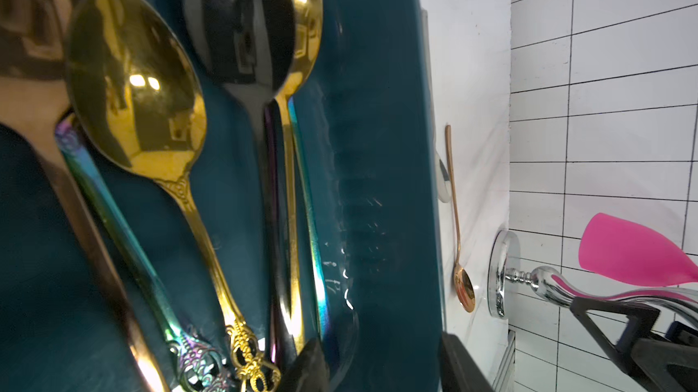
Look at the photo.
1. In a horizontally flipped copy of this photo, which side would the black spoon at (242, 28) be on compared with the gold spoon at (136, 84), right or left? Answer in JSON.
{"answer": "left"}
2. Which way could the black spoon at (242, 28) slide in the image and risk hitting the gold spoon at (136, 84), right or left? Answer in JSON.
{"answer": "left"}
